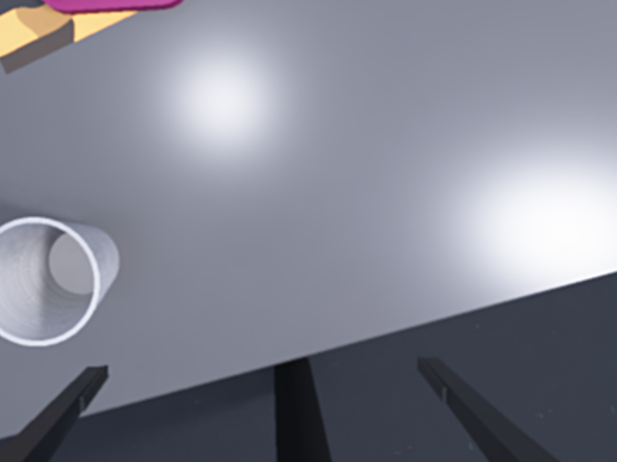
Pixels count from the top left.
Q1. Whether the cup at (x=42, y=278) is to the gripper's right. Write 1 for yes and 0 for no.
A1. 0

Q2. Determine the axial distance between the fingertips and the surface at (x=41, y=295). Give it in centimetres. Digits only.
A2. 18.6

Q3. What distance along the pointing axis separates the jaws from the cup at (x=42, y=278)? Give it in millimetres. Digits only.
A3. 198

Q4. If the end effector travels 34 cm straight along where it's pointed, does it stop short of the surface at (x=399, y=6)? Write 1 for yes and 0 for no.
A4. 0

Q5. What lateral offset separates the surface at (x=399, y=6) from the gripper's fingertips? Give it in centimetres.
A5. right by 11.3

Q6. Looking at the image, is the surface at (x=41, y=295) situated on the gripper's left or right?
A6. left

